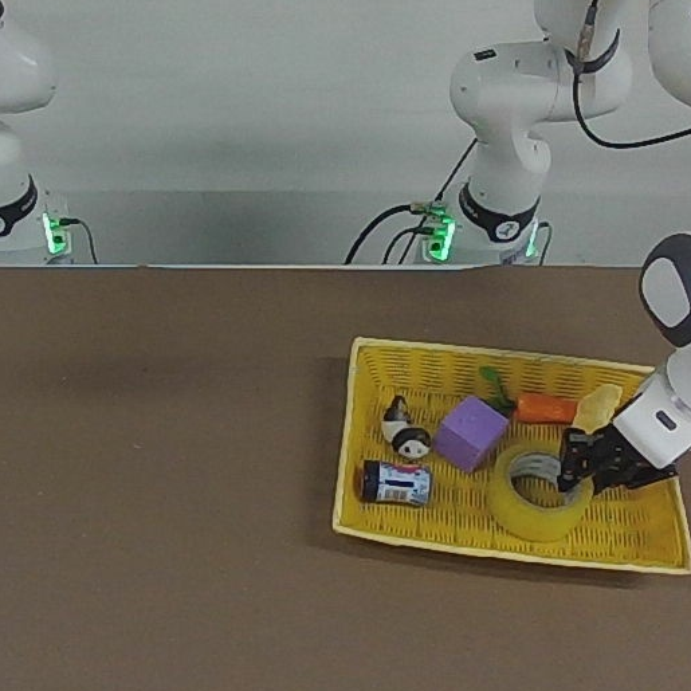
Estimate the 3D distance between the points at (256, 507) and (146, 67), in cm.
107.2
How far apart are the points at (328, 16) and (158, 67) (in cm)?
34.8
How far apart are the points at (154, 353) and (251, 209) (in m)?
0.924
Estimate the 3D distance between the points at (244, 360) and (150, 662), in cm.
44.0
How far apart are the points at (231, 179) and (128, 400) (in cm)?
95.7
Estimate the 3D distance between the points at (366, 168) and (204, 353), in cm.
92.7
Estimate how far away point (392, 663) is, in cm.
89.1
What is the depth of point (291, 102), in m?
1.740
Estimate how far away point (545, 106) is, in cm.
112.7
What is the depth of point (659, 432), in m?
0.776
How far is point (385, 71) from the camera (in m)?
1.675
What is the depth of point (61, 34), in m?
1.603
